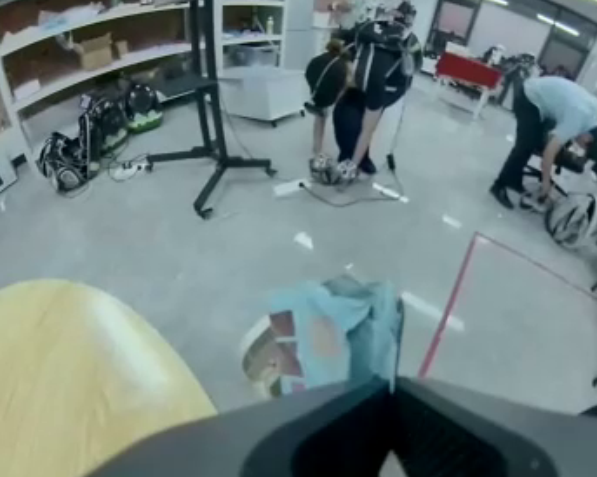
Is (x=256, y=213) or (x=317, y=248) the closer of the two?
(x=317, y=248)

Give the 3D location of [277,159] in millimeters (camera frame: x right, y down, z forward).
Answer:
(-160, -558, 1882)

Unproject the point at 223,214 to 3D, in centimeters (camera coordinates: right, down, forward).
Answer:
(-40.5, -12.6, 147.1)

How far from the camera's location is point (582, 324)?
33.06 inches

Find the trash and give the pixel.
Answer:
[333, 331]

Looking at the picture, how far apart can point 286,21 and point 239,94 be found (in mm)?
1573

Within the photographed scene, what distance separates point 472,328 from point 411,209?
0.828 metres

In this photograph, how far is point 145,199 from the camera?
5.203 ft

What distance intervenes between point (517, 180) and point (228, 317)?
227.6 cm

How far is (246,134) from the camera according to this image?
215.9 centimetres

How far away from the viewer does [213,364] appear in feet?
3.051

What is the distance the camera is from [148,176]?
1.748 metres

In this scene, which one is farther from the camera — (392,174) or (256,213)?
(392,174)

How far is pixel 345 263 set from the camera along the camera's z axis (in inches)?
48.35

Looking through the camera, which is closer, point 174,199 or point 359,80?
point 359,80

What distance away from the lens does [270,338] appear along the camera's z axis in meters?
0.398

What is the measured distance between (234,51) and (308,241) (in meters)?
3.126

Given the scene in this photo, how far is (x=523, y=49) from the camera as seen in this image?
3.501 m
